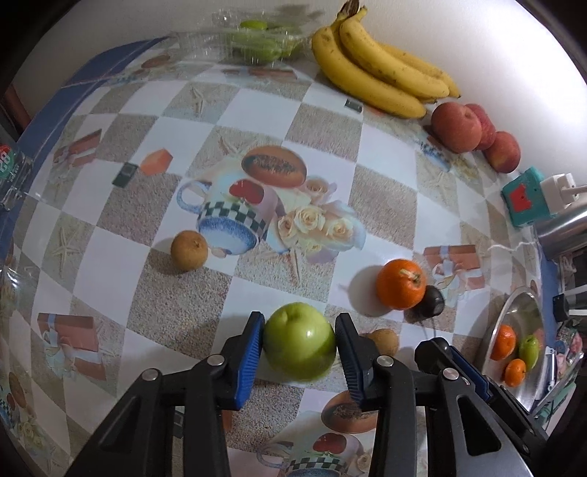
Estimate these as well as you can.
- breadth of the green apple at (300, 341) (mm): 35
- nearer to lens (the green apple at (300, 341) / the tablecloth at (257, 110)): green apple
